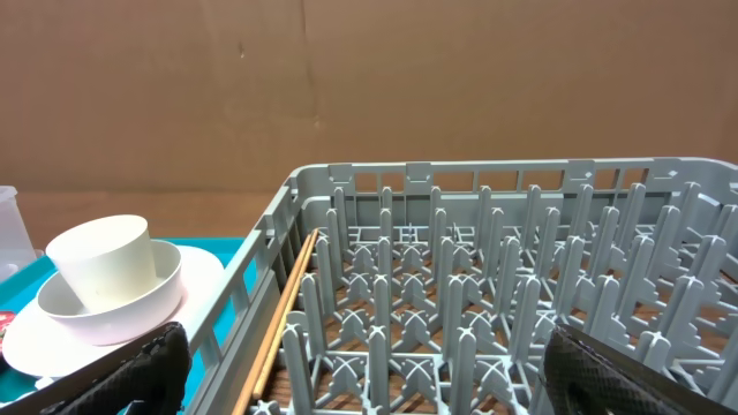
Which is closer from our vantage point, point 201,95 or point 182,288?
point 182,288

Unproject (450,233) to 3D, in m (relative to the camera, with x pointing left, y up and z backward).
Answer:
(-0.103, -0.033, -0.453)

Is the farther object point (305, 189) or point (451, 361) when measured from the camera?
point (305, 189)

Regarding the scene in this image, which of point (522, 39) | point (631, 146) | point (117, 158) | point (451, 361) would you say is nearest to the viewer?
point (451, 361)

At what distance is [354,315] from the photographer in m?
0.32

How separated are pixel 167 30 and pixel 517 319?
601 mm

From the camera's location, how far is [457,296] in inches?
11.59

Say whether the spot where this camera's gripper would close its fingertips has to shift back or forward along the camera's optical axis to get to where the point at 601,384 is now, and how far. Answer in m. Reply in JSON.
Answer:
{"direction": "back", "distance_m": 0.022}

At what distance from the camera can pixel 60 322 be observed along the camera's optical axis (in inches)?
12.09

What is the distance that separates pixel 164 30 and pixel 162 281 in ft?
1.29

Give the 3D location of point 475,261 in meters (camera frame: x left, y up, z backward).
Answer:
(-0.125, -0.062, -0.424)

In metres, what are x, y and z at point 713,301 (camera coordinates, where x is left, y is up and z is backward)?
(-0.306, -0.084, -0.326)

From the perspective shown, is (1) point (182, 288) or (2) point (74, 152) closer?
(1) point (182, 288)

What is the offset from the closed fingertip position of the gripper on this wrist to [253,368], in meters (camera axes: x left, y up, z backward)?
(0.084, -0.086, -0.183)

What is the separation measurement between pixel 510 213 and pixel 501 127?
171mm

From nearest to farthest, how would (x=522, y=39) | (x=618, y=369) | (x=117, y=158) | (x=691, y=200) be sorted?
1. (x=618, y=369)
2. (x=691, y=200)
3. (x=522, y=39)
4. (x=117, y=158)

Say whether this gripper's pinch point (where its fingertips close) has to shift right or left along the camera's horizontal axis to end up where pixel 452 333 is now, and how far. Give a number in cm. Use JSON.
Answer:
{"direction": "right", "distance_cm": 6.9}

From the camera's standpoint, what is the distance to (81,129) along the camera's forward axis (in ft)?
2.13

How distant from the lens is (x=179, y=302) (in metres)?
0.37

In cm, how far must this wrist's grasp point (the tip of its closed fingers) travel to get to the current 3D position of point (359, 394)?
20.0

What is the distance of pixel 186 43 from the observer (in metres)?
0.56

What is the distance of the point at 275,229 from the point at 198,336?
0.15 meters

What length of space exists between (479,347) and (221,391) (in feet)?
0.64

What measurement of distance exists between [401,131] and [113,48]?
46.7 cm

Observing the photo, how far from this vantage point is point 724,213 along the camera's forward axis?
0.33m

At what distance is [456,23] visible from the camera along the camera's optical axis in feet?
1.64

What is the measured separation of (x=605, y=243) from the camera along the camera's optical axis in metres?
0.35
